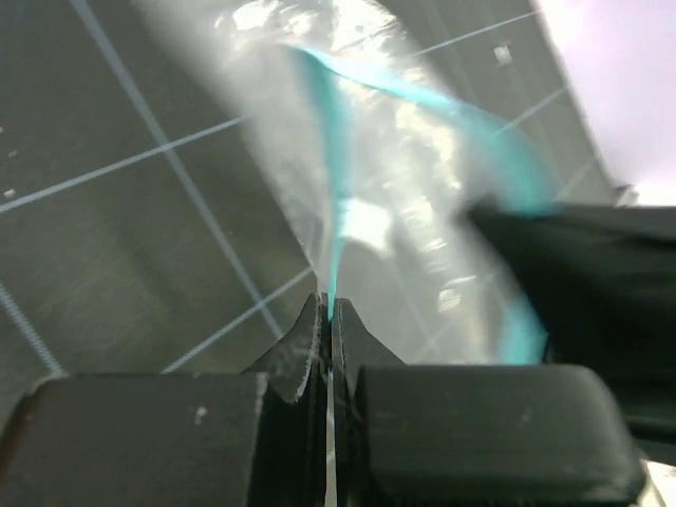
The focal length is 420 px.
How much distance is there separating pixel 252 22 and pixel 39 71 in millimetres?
142

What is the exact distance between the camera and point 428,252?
0.352m

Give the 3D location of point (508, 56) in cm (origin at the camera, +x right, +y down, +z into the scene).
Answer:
(20.4, -24.0, 49.5)

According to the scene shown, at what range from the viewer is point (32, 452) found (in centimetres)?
3.0

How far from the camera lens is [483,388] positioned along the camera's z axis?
33 millimetres

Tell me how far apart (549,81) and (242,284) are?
51.5cm

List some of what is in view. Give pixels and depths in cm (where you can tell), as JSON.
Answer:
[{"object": "teal zipper strip", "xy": [336, 201]}, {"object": "bag", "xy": [401, 211], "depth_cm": 34.9}]

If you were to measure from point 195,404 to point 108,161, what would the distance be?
0.750 feet

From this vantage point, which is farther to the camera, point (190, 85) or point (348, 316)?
point (190, 85)

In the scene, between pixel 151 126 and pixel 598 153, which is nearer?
pixel 151 126

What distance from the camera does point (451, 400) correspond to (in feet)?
0.107

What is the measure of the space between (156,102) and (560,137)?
500mm

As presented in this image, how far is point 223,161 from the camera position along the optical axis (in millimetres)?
260

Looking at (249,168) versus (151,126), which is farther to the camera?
(249,168)

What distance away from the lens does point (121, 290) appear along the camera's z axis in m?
0.214

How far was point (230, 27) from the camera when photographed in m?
0.279

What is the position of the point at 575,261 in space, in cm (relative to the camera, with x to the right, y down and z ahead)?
(7.7, 0.2, 13.5)

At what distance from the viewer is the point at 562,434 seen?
0.031 meters
